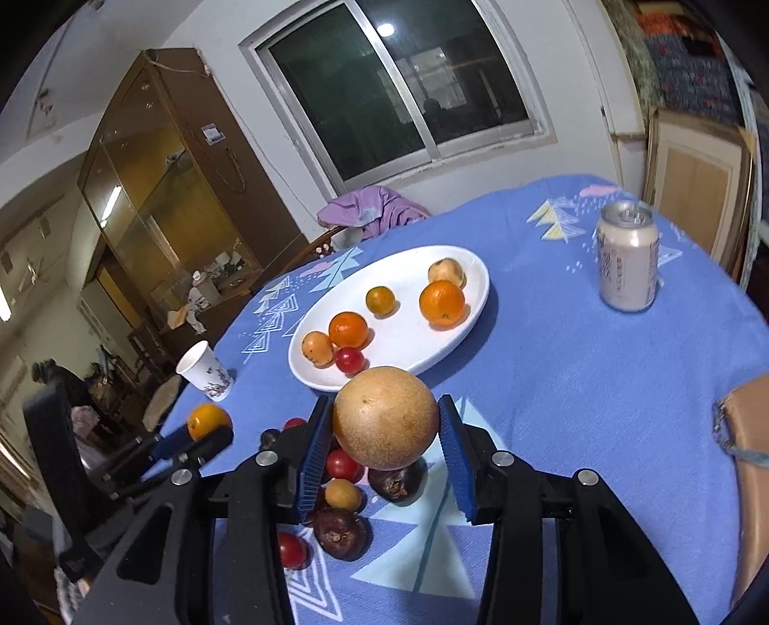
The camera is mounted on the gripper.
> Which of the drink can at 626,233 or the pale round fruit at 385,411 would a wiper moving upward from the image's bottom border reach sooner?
the pale round fruit
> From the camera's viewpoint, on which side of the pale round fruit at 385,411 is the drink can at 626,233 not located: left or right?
left
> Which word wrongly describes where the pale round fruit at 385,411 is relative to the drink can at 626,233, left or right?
right
